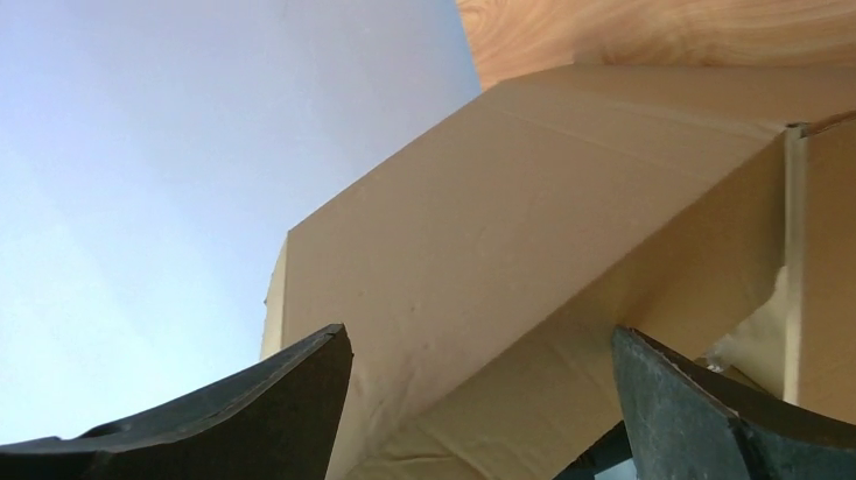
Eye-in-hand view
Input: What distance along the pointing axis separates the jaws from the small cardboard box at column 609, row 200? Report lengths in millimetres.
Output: Something like 37 millimetres.
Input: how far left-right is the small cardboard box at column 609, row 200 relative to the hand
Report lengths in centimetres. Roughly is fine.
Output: Roughly 4 centimetres to the right for the small cardboard box at column 609, row 200.
